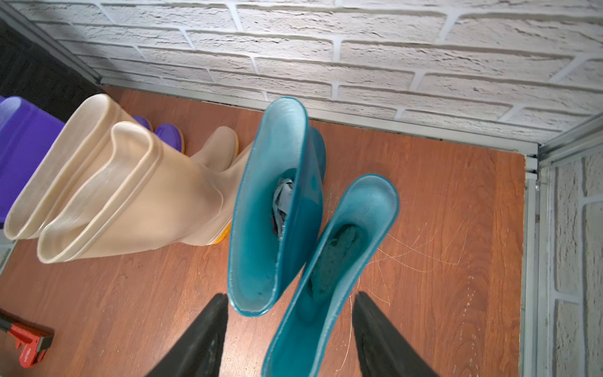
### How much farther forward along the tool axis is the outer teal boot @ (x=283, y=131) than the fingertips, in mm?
151

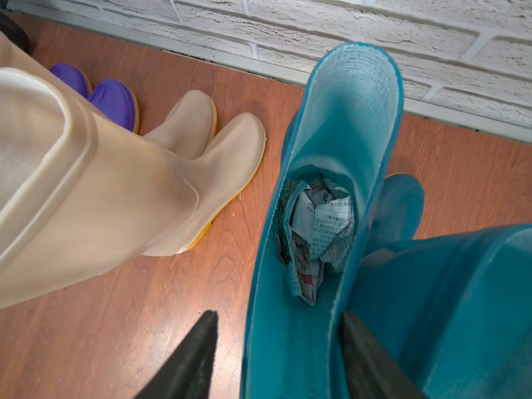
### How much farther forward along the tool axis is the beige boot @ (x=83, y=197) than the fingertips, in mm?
59

